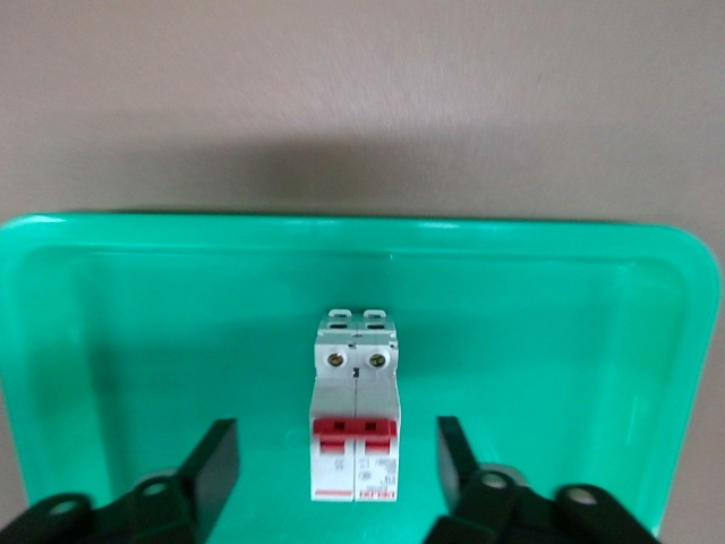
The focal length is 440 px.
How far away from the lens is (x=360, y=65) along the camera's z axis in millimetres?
195

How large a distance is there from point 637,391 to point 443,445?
0.478ft

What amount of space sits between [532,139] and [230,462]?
0.186 m

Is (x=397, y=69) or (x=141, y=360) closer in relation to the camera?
(x=397, y=69)

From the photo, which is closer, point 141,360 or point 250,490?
point 141,360

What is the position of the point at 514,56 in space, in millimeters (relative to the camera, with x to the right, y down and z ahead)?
(67, -97, 195)

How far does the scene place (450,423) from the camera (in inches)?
5.76

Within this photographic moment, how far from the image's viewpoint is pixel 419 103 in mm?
200

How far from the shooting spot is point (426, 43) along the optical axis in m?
0.193

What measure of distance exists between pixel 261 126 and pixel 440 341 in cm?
13.9

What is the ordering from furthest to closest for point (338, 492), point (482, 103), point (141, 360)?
point (141, 360) > point (482, 103) > point (338, 492)

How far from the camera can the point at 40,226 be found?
0.187 m

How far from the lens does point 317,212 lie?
214 mm

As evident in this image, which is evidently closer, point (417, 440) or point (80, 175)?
point (80, 175)

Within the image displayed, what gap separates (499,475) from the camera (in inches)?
4.37

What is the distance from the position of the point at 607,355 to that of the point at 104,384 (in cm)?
27.3

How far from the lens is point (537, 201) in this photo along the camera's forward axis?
213 millimetres

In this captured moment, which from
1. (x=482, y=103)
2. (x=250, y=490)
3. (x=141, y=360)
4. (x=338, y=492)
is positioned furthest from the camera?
(x=250, y=490)

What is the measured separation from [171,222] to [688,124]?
0.241 m

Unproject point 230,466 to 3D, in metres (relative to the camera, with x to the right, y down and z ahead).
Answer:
(-0.045, 0.064, 0.146)

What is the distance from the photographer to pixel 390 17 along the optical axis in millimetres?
190

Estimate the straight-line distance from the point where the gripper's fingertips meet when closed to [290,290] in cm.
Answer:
8.3

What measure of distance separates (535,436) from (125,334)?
23.3 centimetres

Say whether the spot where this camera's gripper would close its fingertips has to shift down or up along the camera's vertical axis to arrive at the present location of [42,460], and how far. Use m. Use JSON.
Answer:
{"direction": "down", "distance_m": 0.034}

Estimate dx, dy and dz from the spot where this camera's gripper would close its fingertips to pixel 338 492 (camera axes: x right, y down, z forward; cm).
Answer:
(0.0, 2.9, 1.4)

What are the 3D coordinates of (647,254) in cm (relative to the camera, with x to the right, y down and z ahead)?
(12.4, -0.9, 19.2)

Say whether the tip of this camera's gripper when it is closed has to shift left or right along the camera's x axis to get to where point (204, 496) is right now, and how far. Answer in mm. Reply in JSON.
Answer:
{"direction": "left", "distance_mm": 34}
